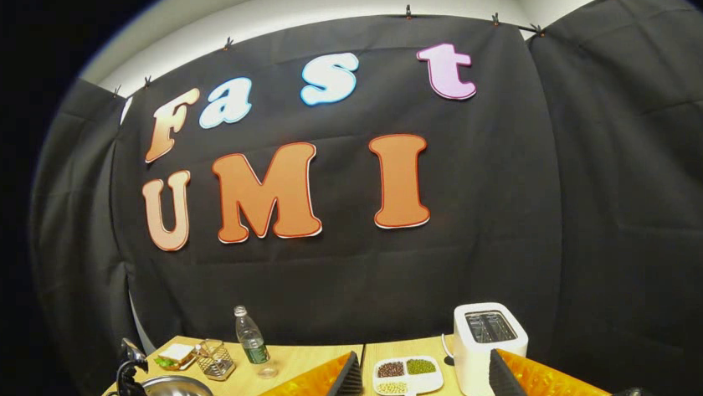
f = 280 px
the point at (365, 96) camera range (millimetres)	808
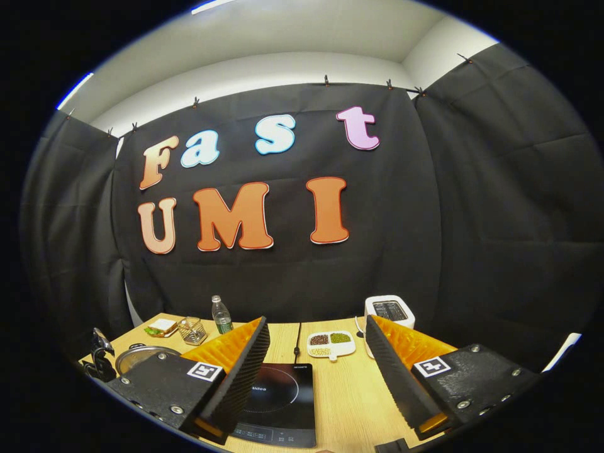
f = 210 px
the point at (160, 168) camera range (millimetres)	830
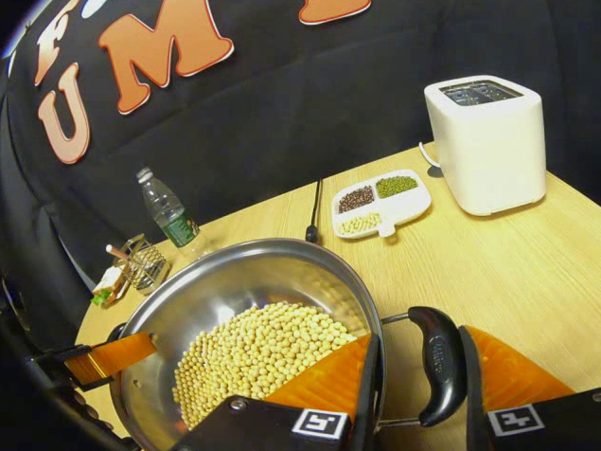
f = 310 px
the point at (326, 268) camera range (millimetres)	214
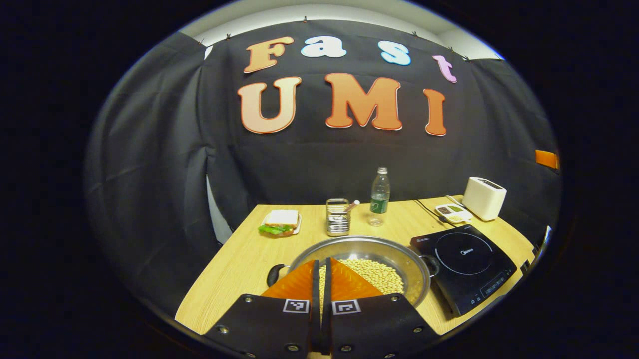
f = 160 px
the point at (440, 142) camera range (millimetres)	665
